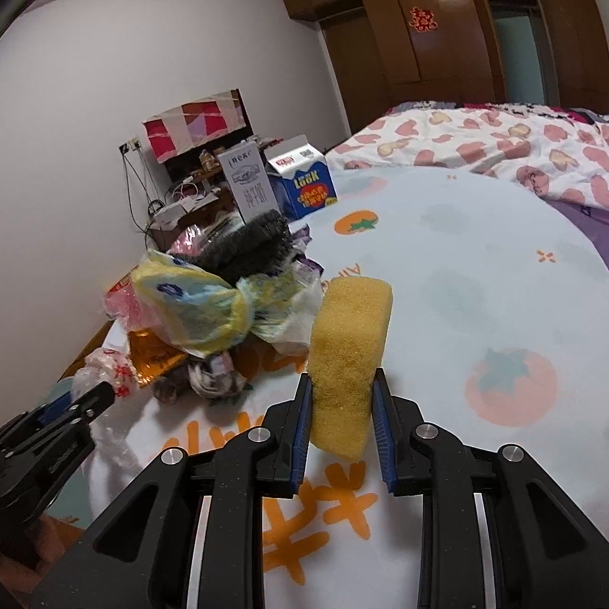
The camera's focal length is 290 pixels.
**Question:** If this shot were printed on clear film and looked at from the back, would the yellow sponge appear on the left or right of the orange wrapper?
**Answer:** Left.

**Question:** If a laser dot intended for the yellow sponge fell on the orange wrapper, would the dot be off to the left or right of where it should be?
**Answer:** Left.

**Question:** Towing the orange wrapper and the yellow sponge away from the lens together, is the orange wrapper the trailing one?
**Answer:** No.

